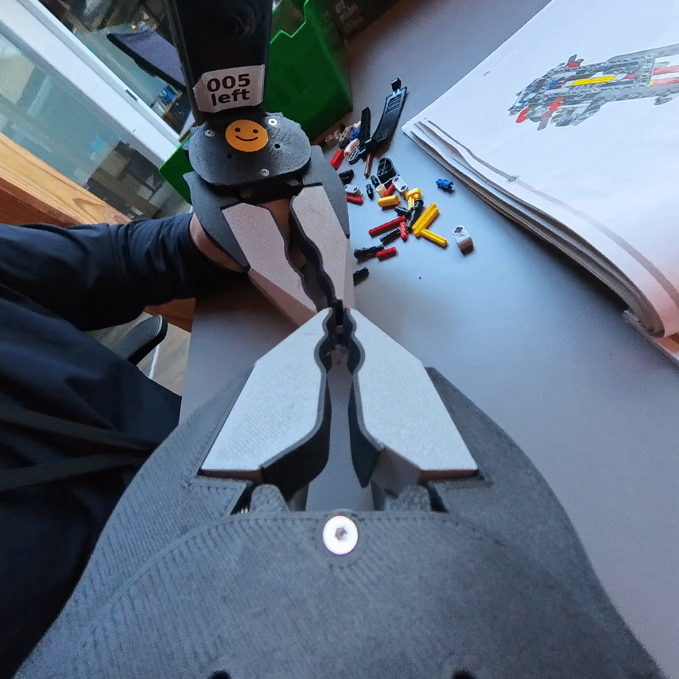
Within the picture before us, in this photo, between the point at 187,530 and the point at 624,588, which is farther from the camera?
the point at 624,588

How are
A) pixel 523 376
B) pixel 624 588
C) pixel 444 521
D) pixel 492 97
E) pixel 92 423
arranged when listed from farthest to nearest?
pixel 92 423, pixel 492 97, pixel 523 376, pixel 624 588, pixel 444 521

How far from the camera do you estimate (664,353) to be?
106 mm

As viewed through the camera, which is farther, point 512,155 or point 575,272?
point 512,155

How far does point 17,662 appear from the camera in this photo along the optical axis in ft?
0.608

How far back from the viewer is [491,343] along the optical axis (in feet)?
0.471

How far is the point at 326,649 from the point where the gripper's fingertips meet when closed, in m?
0.127

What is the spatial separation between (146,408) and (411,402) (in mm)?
357

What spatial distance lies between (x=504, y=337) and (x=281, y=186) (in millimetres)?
158

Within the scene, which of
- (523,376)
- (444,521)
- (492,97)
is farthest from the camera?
(492,97)

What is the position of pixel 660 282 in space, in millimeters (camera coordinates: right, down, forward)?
(108, -19, 96)

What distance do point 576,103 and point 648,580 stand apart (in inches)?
8.68

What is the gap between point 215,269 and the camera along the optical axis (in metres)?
0.318

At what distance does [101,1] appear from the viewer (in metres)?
3.978

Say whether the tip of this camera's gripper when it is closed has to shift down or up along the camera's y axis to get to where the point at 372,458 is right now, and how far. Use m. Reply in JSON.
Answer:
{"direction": "down", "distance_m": 0.043}

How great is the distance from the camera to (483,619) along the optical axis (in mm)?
41

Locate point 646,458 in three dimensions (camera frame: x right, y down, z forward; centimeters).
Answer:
(10.5, 4.1, 9.8)

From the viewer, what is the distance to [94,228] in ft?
1.120

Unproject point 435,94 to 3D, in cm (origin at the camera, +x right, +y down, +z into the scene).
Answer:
(9.0, -23.1, 26.8)

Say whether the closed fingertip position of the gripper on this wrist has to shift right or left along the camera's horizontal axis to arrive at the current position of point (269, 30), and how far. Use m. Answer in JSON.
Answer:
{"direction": "left", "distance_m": 0.033}

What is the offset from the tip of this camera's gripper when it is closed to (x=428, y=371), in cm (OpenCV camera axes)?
(3.0, 2.5, -5.9)

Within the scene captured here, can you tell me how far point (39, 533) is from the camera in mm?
214

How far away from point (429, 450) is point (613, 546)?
8.4 centimetres

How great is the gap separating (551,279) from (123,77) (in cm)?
607.0

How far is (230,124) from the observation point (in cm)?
17.7

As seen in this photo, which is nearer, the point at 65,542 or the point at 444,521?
the point at 444,521

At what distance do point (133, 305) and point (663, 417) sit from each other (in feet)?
1.546
